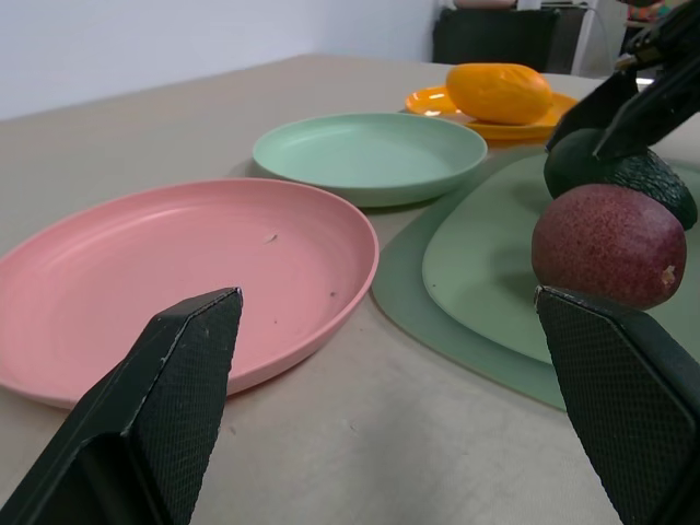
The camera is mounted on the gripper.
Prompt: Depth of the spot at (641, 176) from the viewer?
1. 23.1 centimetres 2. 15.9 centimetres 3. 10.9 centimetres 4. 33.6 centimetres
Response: 1

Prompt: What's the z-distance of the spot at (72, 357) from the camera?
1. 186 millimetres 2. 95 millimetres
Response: 1

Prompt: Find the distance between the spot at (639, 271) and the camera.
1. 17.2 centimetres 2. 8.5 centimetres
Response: 1

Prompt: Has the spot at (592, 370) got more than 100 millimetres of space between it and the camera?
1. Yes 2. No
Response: 2

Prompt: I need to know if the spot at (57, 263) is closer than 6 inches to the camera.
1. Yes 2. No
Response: 2

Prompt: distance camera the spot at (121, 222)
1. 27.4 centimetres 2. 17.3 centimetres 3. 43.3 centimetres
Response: 1

